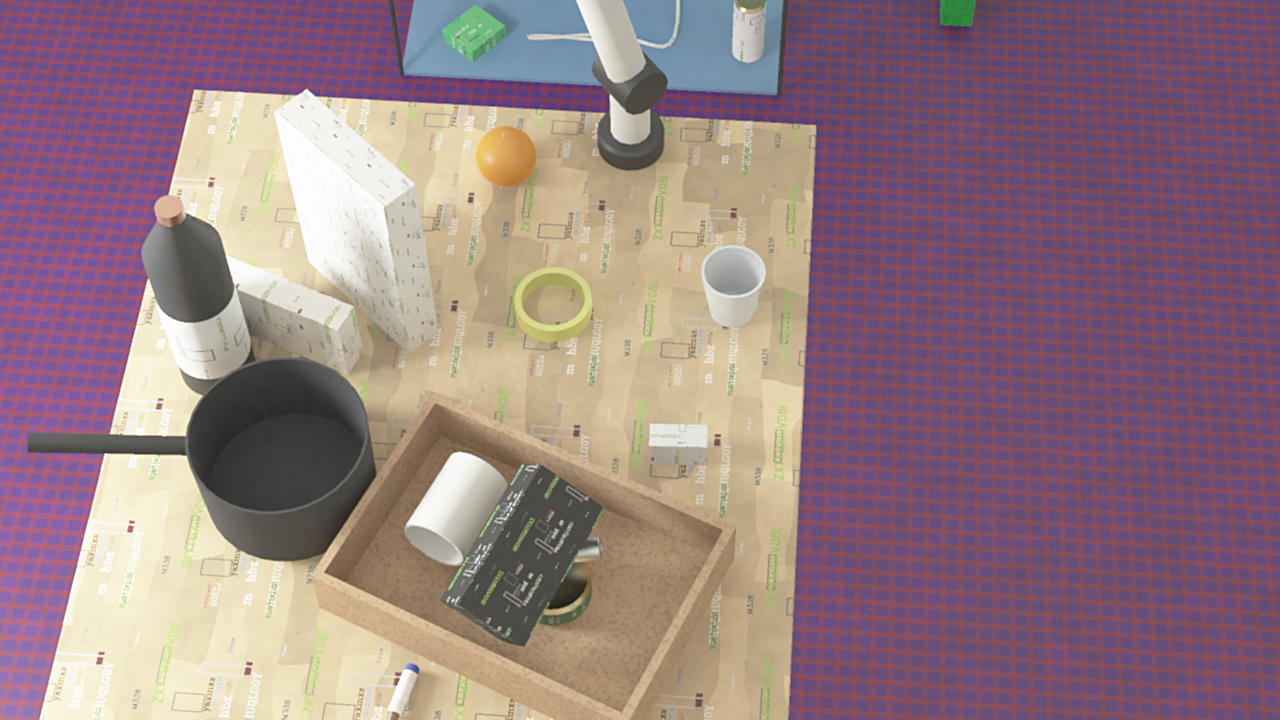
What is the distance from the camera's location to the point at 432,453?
2525 mm

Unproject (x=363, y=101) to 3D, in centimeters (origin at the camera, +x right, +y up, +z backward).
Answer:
(-35.2, 32.9, -281.2)

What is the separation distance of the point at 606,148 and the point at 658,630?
648 mm

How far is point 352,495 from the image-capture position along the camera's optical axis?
7.915 ft

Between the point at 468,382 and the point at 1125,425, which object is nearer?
the point at 468,382

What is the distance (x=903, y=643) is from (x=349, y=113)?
111.9 centimetres

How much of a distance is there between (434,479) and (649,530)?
0.830ft

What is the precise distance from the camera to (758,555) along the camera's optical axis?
245.3 centimetres

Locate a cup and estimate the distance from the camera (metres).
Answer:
[732,284], 2.634 metres

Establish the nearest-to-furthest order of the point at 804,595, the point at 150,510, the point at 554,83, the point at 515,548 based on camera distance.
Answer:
1. the point at 515,548
2. the point at 150,510
3. the point at 804,595
4. the point at 554,83

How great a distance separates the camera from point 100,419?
342.4 centimetres

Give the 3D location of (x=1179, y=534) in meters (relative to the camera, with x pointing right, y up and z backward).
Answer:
(0.806, -0.261, -3.297)

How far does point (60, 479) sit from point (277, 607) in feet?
3.492

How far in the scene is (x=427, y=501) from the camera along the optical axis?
7.871 feet

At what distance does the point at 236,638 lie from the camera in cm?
240.3

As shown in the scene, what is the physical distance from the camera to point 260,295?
8.314 ft

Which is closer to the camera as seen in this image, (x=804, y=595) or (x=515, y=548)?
(x=515, y=548)

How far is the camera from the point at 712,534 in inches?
94.75
